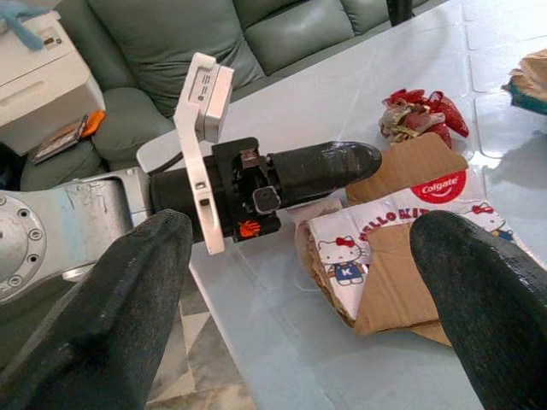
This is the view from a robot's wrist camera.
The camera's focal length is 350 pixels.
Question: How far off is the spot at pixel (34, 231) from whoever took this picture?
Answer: 18.0 centimeters

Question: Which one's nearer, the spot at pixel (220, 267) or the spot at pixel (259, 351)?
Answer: The spot at pixel (259, 351)

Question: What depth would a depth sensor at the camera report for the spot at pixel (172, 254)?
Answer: 8.5 centimeters

